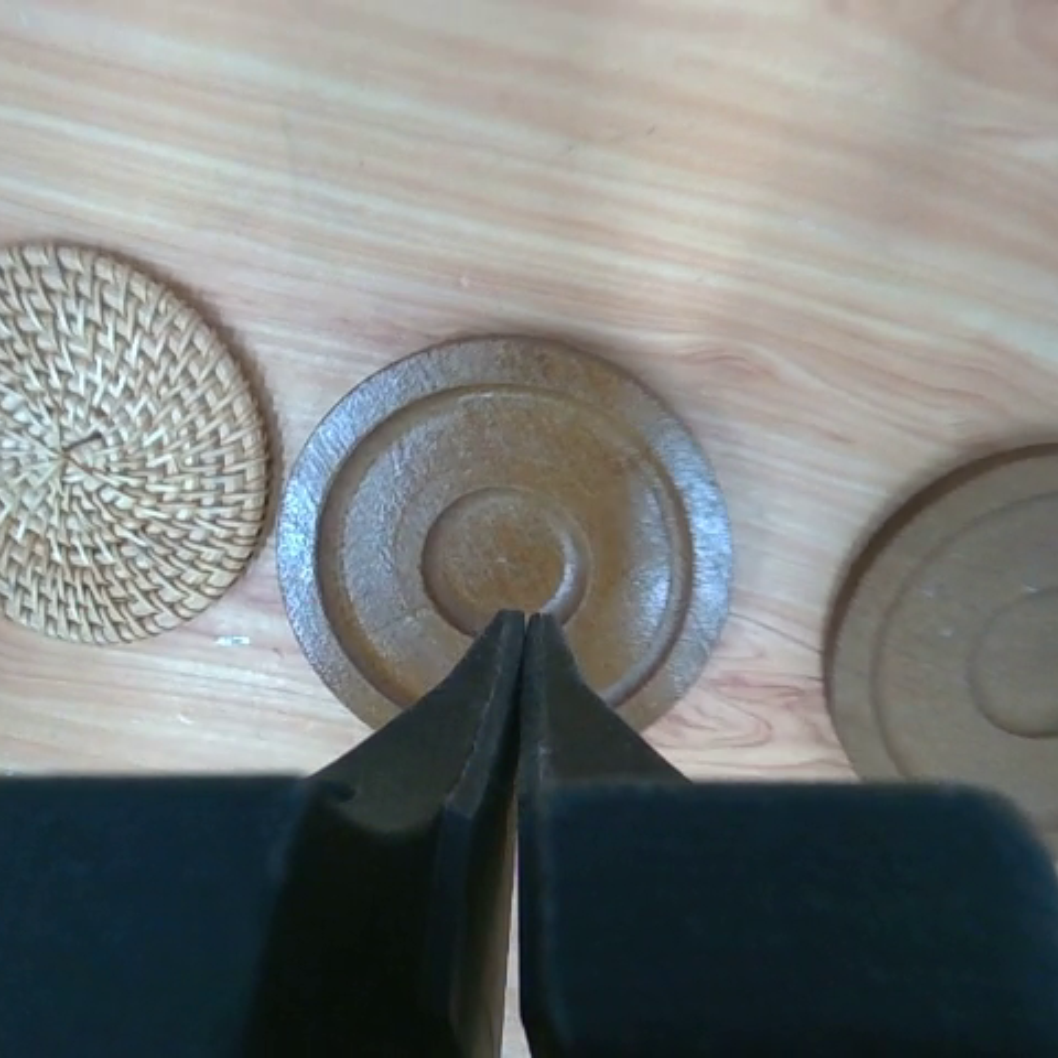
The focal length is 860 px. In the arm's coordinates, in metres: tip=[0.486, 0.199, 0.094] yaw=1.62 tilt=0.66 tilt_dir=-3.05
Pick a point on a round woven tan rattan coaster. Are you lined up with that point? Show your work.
Round woven tan rattan coaster: pixel (71, 430)
Spot straight below the gripper: (542, 552)
Offset right in the picture ≈ -0.115 m
Offset up in the picture ≈ 0.028 m
Picture right, in the arm's axes = (cos(yaw), sin(yaw)) = (cos(1.62), sin(1.62)) = (-0.049, 0.999)
Picture up, in the arm's axes = (-sin(yaw), cos(yaw)) = (-0.999, -0.049)
Move = offset right · picture right + offset up · picture up = -0.115 · (-0.049, 0.999) + 0.028 · (-0.999, -0.049) = (-0.022, -0.116) m
Goal = tip + move = (0.486, 0.199) + (-0.022, -0.116) = (0.464, 0.083) m
Length of the move = √((-0.022)² + (-0.116)²) = 0.118 m
Lined up (within 0.02 m)? 0.118 ≥ 0.02, so no
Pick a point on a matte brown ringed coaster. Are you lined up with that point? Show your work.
Matte brown ringed coaster: pixel (492, 474)
Spot straight below the gripper: (542, 552)
Offset right in the picture ≈ -0.011 m
Offset up in the picture ≈ 0.019 m
Picture right, in the arm's axes = (cos(yaw), sin(yaw)) = (cos(1.62), sin(1.62)) = (-0.049, 0.999)
Picture up, in the arm's axes = (-sin(yaw), cos(yaw)) = (-0.999, -0.049)
Move = offset right · picture right + offset up · picture up = -0.011 · (-0.049, 0.999) + 0.019 · (-0.999, -0.049) = (-0.018, -0.012) m
Goal = tip + move = (0.486, 0.199) + (-0.018, -0.012) = (0.468, 0.187) m
Length of the move = √((-0.018)² + (-0.012)²) = 0.022 m
Lined up (within 0.02 m)? 0.022 ≥ 0.02, so no
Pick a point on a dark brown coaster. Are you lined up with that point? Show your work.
Dark brown coaster: pixel (1050, 629)
Spot straight below the gripper: (542, 552)
Offset right in the picture ≈ 0.125 m
Offset up in the picture ≈ -0.018 m
Picture right, in the arm's axes = (cos(yaw), sin(yaw)) = (cos(1.62), sin(1.62)) = (-0.049, 0.999)
Picture up, in the arm's axes = (-sin(yaw), cos(yaw)) = (-0.999, -0.049)
Move = offset right · picture right + offset up · picture up = 0.125 · (-0.049, 0.999) + (-0.018) · (-0.999, -0.049) = (0.012, 0.126) m
Goal = tip + move = (0.486, 0.199) + (0.012, 0.126) = (0.498, 0.325) m
Length of the move = √(0.012² + 0.126²) = 0.127 m
Lined up (within 0.02 m)? 0.127 ≥ 0.02, so no
